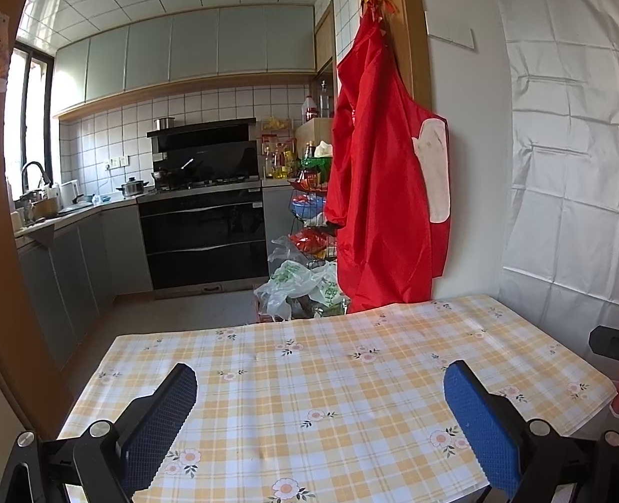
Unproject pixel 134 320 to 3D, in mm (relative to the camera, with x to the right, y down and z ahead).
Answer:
(-1185, 443, 1793)

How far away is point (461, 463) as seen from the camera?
0.36 meters

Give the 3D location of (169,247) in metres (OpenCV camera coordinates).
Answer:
(-1.017, -0.041, 2.072)

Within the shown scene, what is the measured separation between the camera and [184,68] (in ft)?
6.33

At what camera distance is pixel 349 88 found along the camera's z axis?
781mm

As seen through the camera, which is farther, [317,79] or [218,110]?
[218,110]

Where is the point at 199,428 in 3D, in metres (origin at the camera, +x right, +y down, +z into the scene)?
(-0.203, 0.316, 0.463)

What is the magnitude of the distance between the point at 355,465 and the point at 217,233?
193.6 cm

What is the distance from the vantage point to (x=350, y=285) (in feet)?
3.59

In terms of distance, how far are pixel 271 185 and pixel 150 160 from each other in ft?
3.97

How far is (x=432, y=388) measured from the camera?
0.54m

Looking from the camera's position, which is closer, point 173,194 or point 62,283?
point 62,283

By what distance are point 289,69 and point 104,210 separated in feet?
5.70

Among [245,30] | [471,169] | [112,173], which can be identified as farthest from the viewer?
[112,173]

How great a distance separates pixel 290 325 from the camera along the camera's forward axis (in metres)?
0.82

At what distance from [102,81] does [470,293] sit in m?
2.82

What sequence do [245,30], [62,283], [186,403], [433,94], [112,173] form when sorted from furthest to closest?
[112,173] → [245,30] → [62,283] → [433,94] → [186,403]

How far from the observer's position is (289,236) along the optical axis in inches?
71.79

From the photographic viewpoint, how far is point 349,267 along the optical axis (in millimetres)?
1039

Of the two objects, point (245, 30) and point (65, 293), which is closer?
point (65, 293)

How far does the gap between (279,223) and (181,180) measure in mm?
842

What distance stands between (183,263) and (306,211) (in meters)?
1.08

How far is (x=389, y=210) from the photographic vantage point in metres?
0.79
